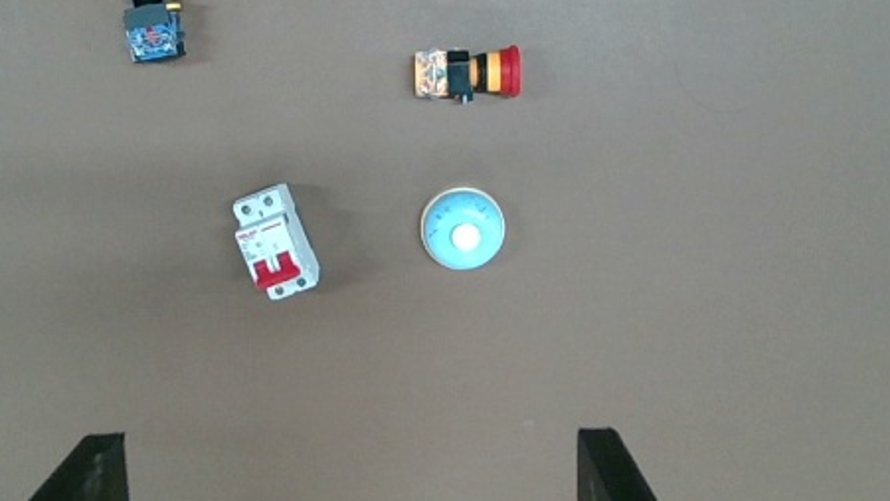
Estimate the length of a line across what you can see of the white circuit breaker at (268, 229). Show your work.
Physical size ≈ 7.7 cm
Edge pixels: (255, 195), (294, 294)
Size in the image = √((294 - 255)² + (294 - 195)²) = 106 px
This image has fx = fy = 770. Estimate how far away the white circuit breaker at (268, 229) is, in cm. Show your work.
Depth = focal length × physical size / size in the image = 770 × 7.7 / 106 = 55.9 cm
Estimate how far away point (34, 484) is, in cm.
62.4
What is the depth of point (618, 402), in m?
0.61
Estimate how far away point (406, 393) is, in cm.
61.2
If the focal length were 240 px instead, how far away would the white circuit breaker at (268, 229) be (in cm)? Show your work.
Depth = focal length × physical size / size in the image = 240 × 7.7 / 106 = 17.4 cm
